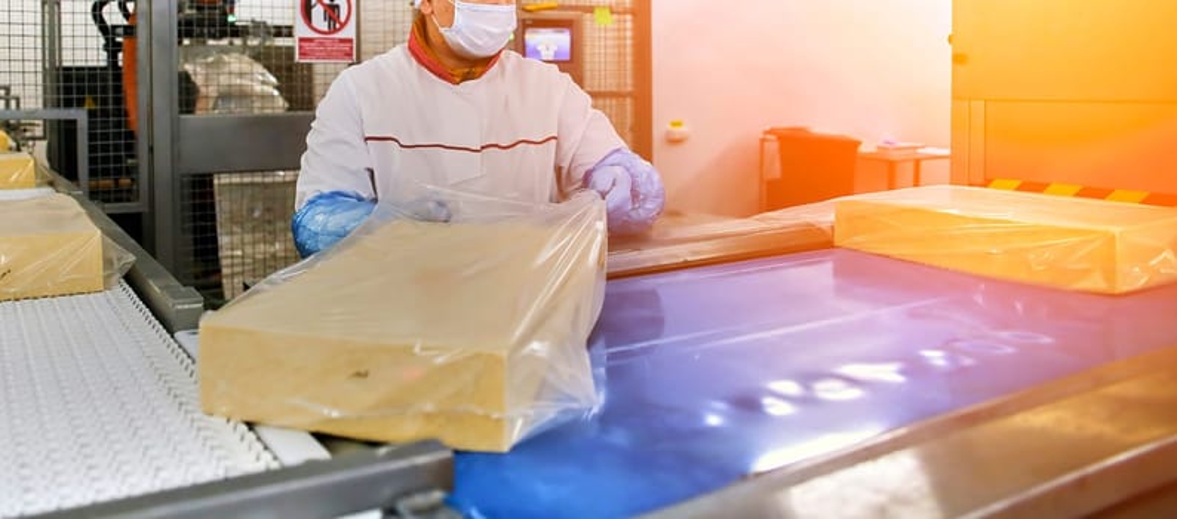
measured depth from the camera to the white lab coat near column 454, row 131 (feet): 9.8
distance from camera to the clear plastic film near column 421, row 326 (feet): 5.7
